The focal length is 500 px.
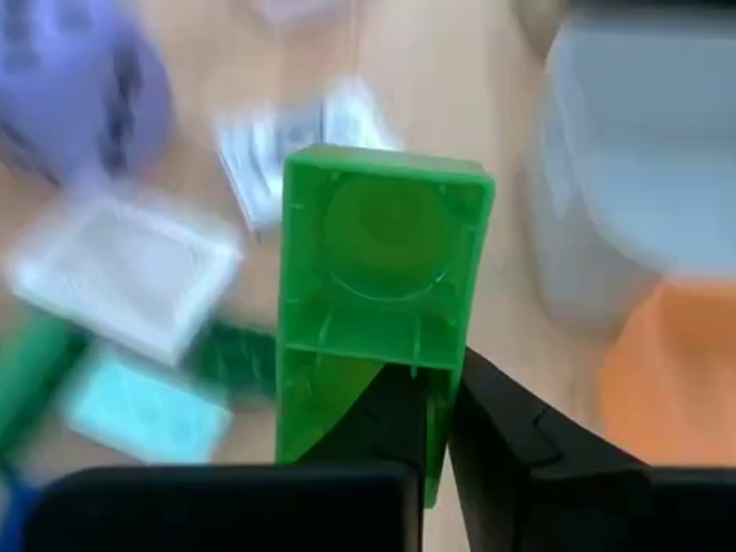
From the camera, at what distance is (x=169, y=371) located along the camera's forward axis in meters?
0.215

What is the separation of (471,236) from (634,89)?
0.253m

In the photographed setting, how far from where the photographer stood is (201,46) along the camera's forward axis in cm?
33.4

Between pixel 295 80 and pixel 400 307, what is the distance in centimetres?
27.2

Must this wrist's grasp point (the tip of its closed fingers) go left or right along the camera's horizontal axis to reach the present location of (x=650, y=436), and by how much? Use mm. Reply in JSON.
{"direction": "right", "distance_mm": 114}

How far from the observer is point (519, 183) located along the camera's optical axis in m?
0.289

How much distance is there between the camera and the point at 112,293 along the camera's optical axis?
228 mm

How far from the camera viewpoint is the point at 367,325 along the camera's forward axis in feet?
0.292

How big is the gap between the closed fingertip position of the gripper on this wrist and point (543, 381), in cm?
14.6

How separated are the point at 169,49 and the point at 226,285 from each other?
0.632ft

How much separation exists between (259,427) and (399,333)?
0.503ft

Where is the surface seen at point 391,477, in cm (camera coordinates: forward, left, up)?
(3.4, -0.2, -1.4)

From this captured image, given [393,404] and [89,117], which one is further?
[89,117]

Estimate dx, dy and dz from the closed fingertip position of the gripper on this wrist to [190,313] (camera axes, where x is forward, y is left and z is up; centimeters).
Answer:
(11.6, 9.4, 0.2)

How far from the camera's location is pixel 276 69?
32.6 cm

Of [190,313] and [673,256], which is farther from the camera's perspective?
[673,256]

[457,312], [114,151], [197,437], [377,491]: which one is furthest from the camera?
[114,151]

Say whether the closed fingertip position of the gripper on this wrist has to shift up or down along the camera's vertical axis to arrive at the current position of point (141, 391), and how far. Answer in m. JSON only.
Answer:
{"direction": "down", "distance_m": 0.030}

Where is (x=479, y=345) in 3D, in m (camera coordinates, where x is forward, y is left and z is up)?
(0.241, -0.055, -0.034)

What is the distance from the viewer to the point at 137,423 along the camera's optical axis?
20.6cm

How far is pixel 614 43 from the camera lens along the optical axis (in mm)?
249

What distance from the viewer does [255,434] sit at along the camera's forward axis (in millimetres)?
218

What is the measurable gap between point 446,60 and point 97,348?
275mm

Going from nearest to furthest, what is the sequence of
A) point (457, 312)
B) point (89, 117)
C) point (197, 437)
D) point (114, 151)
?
1. point (457, 312)
2. point (197, 437)
3. point (89, 117)
4. point (114, 151)

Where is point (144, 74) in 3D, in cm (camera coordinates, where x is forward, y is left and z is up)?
(25.5, 11.3, 10.3)

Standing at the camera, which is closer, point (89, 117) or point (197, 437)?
point (197, 437)

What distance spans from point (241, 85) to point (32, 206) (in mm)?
139
